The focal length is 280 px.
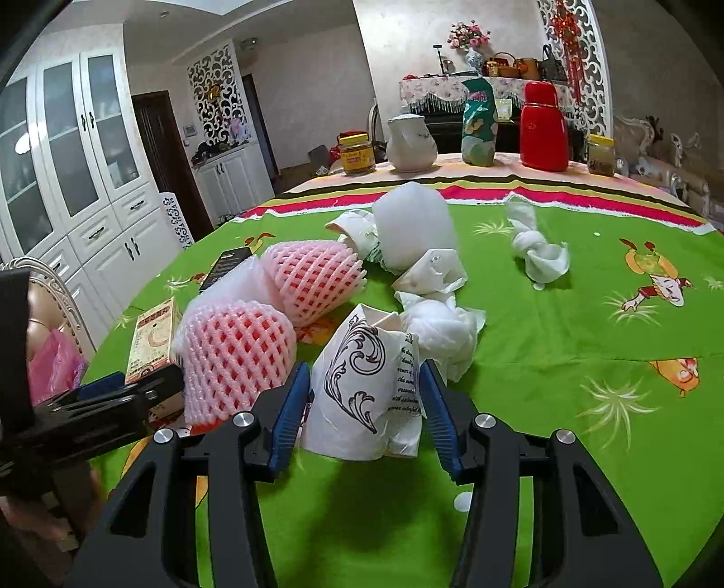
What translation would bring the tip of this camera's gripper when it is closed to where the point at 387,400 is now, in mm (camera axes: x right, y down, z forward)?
(8, 2, -27)

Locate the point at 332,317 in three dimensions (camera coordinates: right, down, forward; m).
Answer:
(-0.028, 0.016, 0.245)

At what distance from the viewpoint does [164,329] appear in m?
0.186

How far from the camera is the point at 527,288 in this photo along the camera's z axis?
0.227 m

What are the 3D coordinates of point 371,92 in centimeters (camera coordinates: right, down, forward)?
(9.0, -271.3, 293.5)

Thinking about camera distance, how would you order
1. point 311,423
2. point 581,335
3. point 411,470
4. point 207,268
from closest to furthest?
point 311,423 < point 411,470 < point 581,335 < point 207,268

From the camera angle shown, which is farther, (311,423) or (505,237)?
(505,237)

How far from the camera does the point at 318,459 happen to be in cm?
14.4

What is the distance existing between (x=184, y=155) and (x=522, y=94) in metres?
3.593

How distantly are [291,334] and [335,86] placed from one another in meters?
4.036

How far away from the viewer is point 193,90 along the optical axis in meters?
2.294

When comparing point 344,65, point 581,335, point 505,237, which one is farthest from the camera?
point 344,65

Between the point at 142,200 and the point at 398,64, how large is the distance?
2394 mm

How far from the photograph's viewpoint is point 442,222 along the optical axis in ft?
0.741

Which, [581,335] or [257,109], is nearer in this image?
[581,335]

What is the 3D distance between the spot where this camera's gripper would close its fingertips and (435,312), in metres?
0.056

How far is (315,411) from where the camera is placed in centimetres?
10.0

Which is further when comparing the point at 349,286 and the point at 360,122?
the point at 360,122

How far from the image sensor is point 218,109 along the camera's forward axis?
249.4 cm

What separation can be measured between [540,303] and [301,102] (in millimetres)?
4213

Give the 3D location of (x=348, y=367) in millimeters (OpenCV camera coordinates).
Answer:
(-6, 26, 102)

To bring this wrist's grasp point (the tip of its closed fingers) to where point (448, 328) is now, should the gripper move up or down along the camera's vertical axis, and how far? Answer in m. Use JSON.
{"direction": "up", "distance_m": 0.021}

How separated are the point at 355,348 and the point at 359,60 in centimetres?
404.8

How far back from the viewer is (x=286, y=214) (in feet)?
1.715

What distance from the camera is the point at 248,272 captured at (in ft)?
0.656

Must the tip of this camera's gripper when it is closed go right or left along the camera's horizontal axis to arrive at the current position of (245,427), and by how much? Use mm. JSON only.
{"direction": "left", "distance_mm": 35}

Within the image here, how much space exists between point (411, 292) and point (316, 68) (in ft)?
13.576
